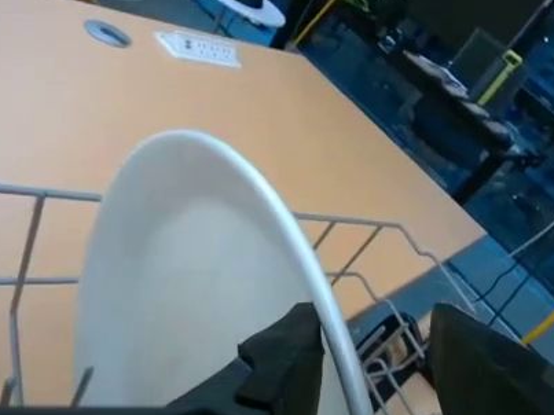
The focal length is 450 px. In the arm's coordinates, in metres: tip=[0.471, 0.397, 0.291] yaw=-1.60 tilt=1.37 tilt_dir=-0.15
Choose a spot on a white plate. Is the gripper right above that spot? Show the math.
White plate: at (169, 231)
Going straight down, the gripper lands: below the picture
Gap right in the picture ≈ -0.053 m
Gap up in the picture ≈ 0.065 m
Picture right, in the arm's axes = (cos(yaw), sin(yaw)) = (cos(-1.60), sin(-1.60)) = (-0.029, -1.000)
Picture up, in the arm's axes = (-sin(yaw), cos(yaw)) = (1.000, -0.029)
Move = gap right × picture right + gap up × picture up = -0.053 × (-0.029, -1.000) + 0.065 × (1.000, -0.029) = (0.067, 0.051) m
Goal = tip + move = (0.471, 0.397) + (0.067, 0.051) = (0.538, 0.448) m
Length of the move = √(0.067² + 0.051²) = 0.084 m
Lined up (within 0.02 m)? 0.084 ≥ 0.02, so no
